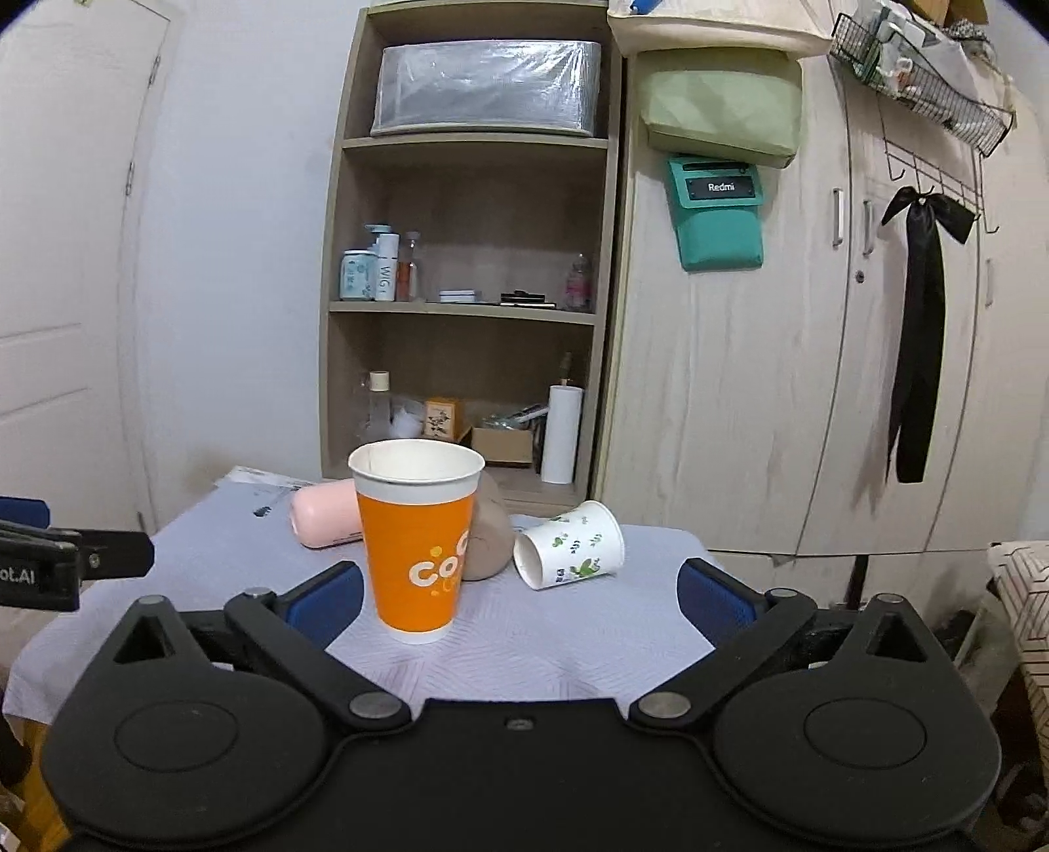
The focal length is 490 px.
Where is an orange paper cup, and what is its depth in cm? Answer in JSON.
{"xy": [417, 486], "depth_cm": 28.8}
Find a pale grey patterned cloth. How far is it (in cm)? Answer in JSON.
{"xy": [598, 637], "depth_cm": 36.0}
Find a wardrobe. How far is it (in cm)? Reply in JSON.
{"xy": [745, 424], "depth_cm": 72.2}
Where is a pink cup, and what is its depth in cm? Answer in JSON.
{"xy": [326, 516], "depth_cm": 43.1}
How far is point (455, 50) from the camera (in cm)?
61.5
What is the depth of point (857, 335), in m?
0.659
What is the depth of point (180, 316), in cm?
114.9
